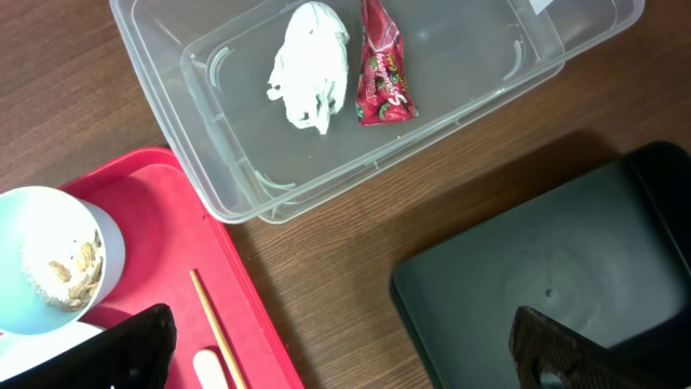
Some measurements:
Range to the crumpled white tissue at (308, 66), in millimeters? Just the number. 298
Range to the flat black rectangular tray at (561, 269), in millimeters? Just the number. 317
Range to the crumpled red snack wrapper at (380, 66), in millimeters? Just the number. 311
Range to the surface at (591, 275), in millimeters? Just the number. 317
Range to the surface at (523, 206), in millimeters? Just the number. 320
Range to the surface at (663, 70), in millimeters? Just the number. 327
